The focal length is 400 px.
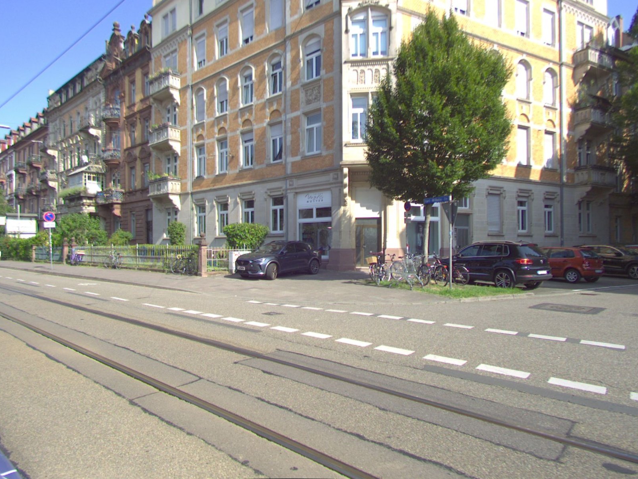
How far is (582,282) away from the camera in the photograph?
16929mm

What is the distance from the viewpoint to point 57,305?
9.39 m

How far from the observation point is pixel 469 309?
31.2 feet

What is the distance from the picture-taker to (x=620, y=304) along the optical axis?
10.6 metres

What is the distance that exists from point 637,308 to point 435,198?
17.8 feet

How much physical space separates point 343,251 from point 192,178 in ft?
45.7

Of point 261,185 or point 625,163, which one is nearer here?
point 261,185

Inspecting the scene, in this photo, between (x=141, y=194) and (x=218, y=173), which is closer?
(x=218, y=173)

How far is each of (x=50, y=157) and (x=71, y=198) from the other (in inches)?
585

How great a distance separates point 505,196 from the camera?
928 inches

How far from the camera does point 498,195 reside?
77.8 ft

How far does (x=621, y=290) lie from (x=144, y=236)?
30641 millimetres

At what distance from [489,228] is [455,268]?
32.2 feet

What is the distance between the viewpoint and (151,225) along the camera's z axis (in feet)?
103

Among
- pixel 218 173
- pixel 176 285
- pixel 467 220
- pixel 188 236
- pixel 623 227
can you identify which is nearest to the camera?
pixel 176 285

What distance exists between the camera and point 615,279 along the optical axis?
18.7m

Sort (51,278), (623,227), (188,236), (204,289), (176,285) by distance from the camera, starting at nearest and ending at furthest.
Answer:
(204,289) < (176,285) < (51,278) < (188,236) < (623,227)

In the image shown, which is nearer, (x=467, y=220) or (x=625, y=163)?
(x=467, y=220)

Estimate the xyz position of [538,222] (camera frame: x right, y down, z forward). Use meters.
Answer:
(13.29, -1.02, 25.21)

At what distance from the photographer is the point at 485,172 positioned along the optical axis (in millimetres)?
14012

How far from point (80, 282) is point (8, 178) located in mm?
57100

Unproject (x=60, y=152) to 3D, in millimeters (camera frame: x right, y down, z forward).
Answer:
(-30161, -9817, 44389)

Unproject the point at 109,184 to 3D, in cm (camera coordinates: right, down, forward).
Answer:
(-1977, -503, 3616)
